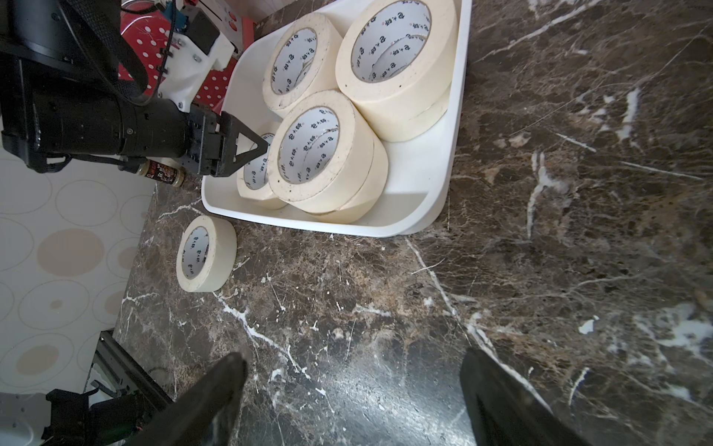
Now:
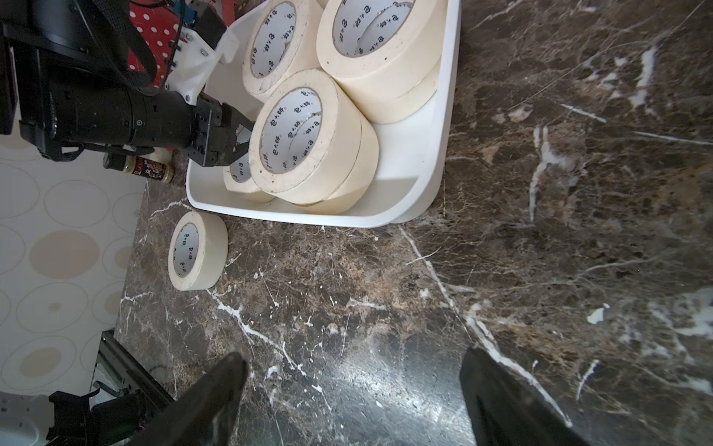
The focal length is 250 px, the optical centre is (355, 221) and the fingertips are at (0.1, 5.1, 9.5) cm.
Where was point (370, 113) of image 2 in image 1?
[382, 132]
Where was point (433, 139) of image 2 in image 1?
[442, 159]
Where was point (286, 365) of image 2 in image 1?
[290, 368]
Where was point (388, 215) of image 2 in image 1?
[397, 226]
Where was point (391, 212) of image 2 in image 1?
[401, 224]
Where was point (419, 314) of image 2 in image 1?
[422, 322]
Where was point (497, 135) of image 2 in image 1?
[498, 158]
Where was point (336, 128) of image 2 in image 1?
[353, 145]
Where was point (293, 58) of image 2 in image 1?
[313, 79]
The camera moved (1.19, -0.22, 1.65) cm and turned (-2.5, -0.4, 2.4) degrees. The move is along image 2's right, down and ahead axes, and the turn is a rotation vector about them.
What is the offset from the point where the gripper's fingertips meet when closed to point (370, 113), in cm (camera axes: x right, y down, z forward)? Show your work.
Same point in image 1: (382, 132)
Lens distortion: small
Corrected for the turn = (382, 132) rotated by (2.5, 0.4, -2.4) degrees = (380, 118)
Disparity in x = 380 - 370 = 10 px
Pixels from centre = 380 - 355 = 25 px
Depth = (focal length · move right - pixels from centre · move ahead) / disparity = (250 · 1.19 - 25 · 1.65) / 10 = (297.5 - 41.25) / 10 = 256.25 / 10 = 25.6 cm
Right of the camera ≈ 1.6 cm
Down from the camera ≈ -10.3 cm
From the fingertips = (right, down, depth) - fingertips = (1.6, -10.3, 25.6) - (0.1, 5.1, 9.5) = (1.5, -15.4, 16.1) cm
Is that point where the fingertips would close? no
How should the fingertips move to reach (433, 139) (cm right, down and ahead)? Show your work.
Same point in image 1: (442, 159)
Lens distortion: small
Corrected for the turn = (442, 159) rotated by (2.5, 0.4, -2.4) degrees = (442, 143)
Disparity in x = 442 - 433 = 9 px, too small to triangulate
Depth by eye ≈ 16.3 cm
Right of the camera ≈ 5.1 cm
Down from the camera ≈ -5.0 cm
From the fingertips = (right, down, depth) - fingertips = (5.1, -5.0, 16.3) - (0.1, 5.1, 9.5) = (5.0, -10.1, 6.8) cm
Is that point where the fingertips would close? no
